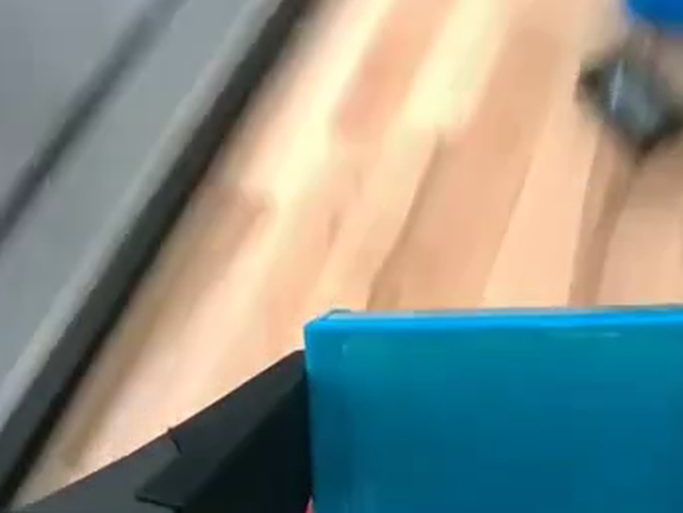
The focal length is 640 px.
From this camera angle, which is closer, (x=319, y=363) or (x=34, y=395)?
(x=319, y=363)

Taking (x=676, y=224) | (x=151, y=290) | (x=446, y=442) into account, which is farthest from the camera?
(x=151, y=290)

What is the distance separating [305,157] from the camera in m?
0.398

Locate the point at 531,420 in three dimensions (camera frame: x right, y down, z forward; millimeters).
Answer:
(27, 24, 89)

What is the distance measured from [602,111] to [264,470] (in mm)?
333

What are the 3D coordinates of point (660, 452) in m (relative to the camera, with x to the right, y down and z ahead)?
(0.046, 0.028, 0.086)

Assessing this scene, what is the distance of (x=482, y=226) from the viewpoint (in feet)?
1.125

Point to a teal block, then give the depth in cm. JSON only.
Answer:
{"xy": [509, 424], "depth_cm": 8.9}

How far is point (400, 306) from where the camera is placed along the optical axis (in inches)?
13.18

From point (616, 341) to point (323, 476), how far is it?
0.047 metres

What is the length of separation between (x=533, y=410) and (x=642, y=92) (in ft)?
1.013

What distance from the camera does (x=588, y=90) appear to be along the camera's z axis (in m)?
0.357

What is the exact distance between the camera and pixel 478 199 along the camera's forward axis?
1.154 feet

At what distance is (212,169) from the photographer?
0.413 metres

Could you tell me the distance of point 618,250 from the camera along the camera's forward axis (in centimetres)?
31.4

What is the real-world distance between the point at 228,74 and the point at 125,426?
0.223m

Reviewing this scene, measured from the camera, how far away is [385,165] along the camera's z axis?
0.380 m

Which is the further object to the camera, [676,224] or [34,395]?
[34,395]
